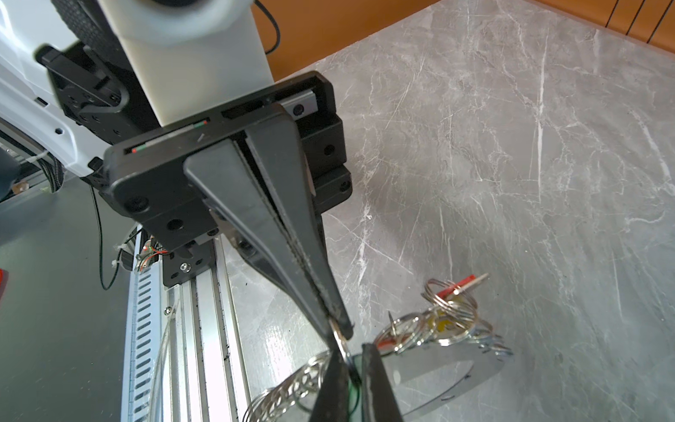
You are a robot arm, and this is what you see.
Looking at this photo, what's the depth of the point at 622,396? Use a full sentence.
Seen from the camera, the point at 622,396 lies at a depth of 23.1 cm.

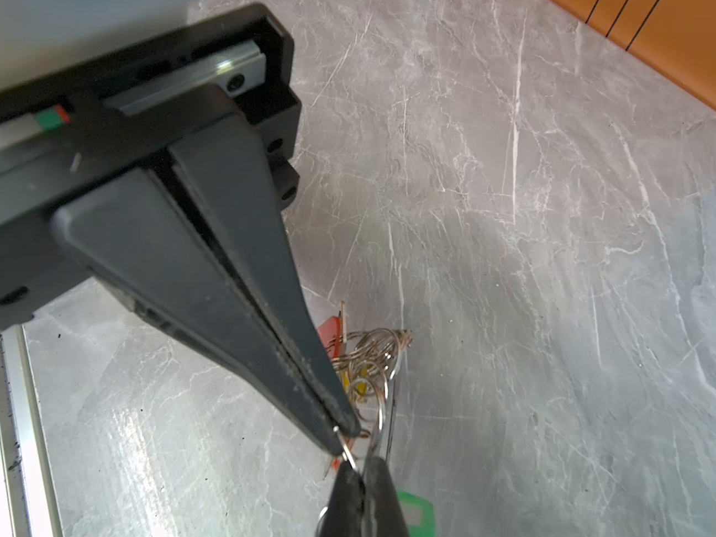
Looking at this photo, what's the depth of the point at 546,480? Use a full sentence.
Seen from the camera, the point at 546,480 lies at a depth of 23.8 cm.

